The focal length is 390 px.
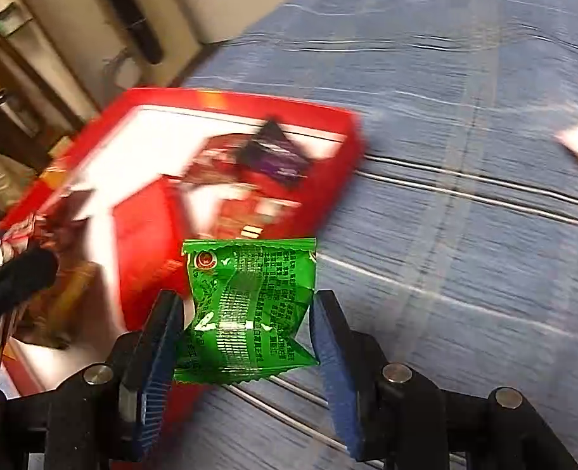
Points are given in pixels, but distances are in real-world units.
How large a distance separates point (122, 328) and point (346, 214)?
153mm

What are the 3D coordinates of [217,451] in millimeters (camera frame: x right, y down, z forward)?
(-32, 109, 170)

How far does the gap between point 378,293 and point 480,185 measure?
0.093 meters

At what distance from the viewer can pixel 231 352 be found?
103 millimetres

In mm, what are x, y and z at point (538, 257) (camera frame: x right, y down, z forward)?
(135, 15, 179)

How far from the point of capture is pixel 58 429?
0.181 feet

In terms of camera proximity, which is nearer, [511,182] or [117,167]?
[511,182]

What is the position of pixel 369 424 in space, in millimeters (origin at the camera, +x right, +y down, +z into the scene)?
(16, 37, 69)

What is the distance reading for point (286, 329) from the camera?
0.106 m

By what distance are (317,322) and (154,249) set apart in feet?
0.475

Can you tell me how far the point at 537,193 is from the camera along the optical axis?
200mm

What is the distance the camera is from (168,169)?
0.984 ft

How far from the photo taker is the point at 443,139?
24.6 cm

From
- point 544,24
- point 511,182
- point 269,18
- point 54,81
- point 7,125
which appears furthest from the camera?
point 54,81

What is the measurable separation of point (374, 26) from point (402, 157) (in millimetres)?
195

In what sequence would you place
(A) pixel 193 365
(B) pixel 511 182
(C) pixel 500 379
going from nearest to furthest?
(A) pixel 193 365 < (C) pixel 500 379 < (B) pixel 511 182

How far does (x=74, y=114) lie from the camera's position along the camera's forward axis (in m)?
0.796

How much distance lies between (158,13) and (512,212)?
1.937m

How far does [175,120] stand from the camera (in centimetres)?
33.9

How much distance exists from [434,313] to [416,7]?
0.319 metres

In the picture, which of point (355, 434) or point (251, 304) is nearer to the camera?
point (355, 434)

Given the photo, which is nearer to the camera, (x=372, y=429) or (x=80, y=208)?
(x=372, y=429)

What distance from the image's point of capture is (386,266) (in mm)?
208
